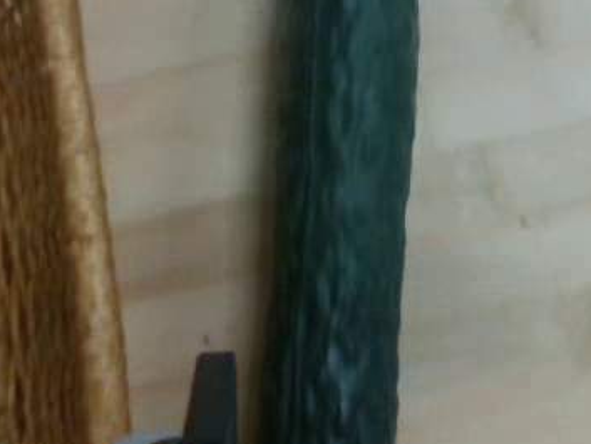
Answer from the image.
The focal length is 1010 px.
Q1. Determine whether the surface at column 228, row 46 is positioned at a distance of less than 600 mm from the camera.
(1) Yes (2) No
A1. (1)

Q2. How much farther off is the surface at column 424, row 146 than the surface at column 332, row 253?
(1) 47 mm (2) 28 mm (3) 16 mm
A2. (1)

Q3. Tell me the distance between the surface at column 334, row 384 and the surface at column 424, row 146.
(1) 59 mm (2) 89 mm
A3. (2)

